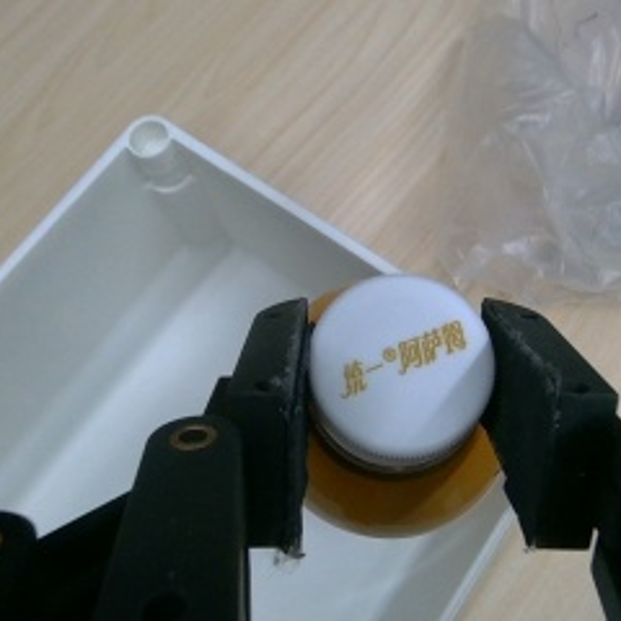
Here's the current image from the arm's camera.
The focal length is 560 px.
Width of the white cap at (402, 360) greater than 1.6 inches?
No.
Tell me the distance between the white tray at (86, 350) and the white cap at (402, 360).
About 22.6 centimetres.
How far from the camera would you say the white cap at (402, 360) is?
Looks like 9.0 centimetres.
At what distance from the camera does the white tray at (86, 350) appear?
Somewhere near 27.1 centimetres.
